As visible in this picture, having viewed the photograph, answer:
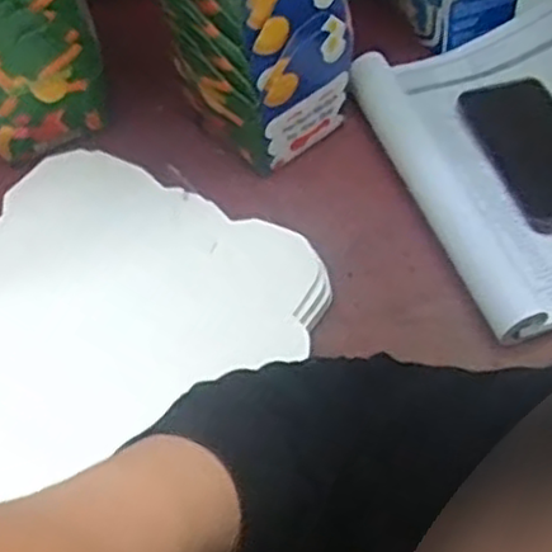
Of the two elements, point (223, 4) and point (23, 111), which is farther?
point (23, 111)

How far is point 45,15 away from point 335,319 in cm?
28.9

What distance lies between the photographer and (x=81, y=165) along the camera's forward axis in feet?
2.120

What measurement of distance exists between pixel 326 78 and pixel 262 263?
15.9 cm

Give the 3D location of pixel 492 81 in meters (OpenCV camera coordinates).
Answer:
(0.186, -0.166, 0.703)

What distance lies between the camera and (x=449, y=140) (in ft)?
2.173

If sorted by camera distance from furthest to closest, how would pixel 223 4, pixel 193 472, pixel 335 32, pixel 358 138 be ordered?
pixel 358 138
pixel 335 32
pixel 223 4
pixel 193 472

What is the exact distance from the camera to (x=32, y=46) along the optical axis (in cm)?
60.6

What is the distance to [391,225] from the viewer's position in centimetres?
61.9

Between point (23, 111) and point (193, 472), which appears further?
point (23, 111)

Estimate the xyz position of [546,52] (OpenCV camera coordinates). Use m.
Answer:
(0.230, -0.190, 0.696)

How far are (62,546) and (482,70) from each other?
588 mm

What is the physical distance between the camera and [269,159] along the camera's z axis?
65.8cm

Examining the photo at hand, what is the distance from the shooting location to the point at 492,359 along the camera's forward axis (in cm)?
55.0

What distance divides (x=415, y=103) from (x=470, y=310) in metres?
0.201

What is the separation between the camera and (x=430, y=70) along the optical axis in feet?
2.313

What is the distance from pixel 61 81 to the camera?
64.3cm

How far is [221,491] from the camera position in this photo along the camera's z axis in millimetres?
307

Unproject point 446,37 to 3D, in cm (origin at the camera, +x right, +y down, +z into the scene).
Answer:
(14.9, -20.9, 72.5)

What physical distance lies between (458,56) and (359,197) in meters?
0.178

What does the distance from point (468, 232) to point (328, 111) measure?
15.4 cm

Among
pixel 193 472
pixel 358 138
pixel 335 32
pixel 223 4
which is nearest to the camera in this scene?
pixel 193 472
